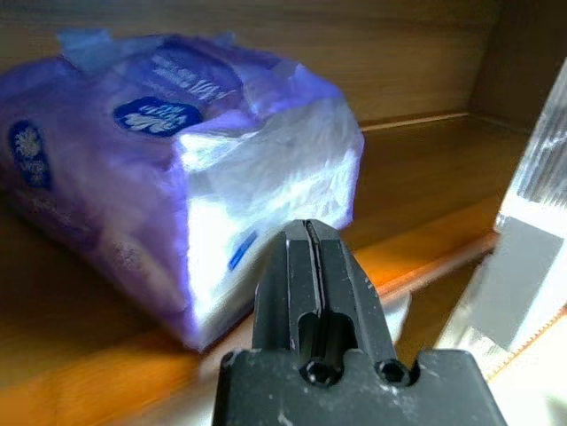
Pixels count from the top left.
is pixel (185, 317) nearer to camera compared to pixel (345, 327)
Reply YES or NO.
NO
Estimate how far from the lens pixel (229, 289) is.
0.100 metres
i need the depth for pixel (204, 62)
0.133 metres
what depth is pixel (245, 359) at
0.060 metres
